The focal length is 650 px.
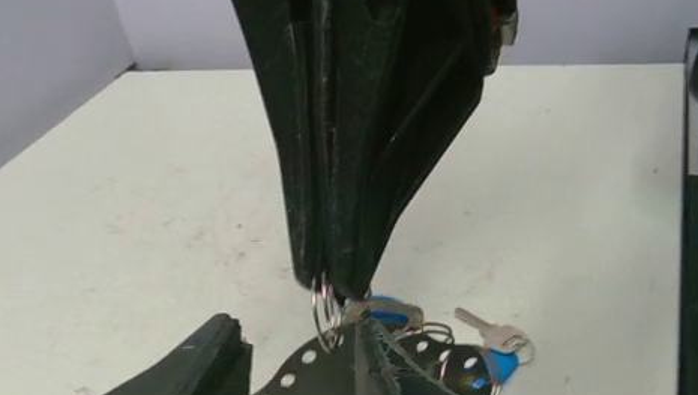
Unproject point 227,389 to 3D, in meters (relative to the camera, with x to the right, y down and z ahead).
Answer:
(-0.023, 0.036, 0.119)

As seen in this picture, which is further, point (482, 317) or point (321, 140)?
point (482, 317)

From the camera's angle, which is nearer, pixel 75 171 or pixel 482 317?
pixel 482 317

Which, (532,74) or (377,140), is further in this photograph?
(532,74)

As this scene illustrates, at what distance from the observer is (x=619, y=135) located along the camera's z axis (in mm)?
579

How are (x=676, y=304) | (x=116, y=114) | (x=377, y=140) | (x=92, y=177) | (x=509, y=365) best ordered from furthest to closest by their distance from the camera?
(x=116, y=114) → (x=92, y=177) → (x=676, y=304) → (x=509, y=365) → (x=377, y=140)

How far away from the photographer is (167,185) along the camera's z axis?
641 mm

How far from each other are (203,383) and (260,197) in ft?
1.64

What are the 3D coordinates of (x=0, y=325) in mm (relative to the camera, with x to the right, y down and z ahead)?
(-280, 102, 500)

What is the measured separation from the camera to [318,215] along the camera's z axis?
0.18 m

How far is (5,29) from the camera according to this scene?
2.605 feet

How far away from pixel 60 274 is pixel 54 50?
43.5 cm

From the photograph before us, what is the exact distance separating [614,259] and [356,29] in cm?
35.6

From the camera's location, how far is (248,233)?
54.8 centimetres

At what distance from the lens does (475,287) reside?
0.45 metres

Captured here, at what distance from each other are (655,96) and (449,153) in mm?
202

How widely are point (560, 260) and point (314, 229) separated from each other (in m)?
0.32

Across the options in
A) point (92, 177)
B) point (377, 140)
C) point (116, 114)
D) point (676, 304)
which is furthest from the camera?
point (116, 114)

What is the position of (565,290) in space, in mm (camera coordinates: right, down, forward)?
(143, 62, 433)

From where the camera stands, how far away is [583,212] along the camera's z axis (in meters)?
0.50

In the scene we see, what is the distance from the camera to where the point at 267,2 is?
16.2 centimetres

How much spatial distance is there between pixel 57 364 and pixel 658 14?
0.66 meters

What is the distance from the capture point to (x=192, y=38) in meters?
0.94
